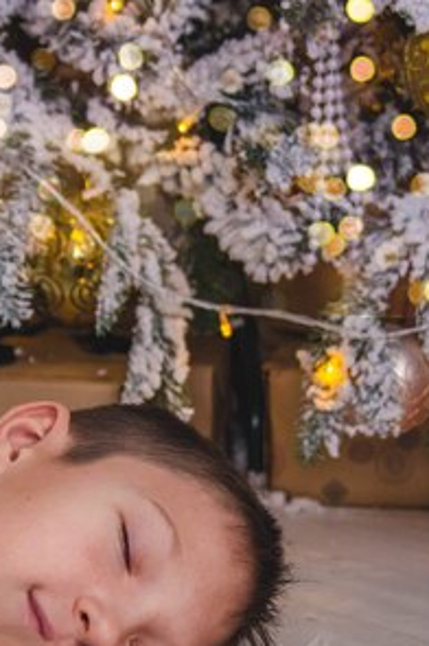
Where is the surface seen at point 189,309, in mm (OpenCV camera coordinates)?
(-31, -16, 1875)

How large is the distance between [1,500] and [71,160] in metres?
0.80

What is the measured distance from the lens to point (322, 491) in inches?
77.7

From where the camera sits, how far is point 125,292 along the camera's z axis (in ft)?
6.06

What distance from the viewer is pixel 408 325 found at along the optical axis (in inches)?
73.5

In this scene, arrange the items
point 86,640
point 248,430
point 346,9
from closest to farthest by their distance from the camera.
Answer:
1. point 86,640
2. point 346,9
3. point 248,430

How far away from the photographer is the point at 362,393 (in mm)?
1763

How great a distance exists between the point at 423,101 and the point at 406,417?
36 centimetres

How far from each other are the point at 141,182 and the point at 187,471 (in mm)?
766

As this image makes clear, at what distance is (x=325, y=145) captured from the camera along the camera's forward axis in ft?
5.73

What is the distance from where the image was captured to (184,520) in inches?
42.2

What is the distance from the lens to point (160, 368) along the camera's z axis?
181 cm

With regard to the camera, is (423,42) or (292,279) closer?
(423,42)

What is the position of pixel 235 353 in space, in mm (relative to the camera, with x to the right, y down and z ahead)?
(28, 41, 2053)

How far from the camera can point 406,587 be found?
1642 millimetres

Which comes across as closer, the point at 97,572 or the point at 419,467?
the point at 97,572

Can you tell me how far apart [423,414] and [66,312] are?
0.49m

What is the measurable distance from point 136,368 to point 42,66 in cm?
42

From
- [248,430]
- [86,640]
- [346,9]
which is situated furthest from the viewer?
[248,430]

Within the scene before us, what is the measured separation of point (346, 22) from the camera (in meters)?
1.75

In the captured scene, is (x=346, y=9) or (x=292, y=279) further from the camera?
(x=292, y=279)

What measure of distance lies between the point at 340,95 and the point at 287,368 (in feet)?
1.23

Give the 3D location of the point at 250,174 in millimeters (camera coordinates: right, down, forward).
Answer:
(41, -170, 1775)
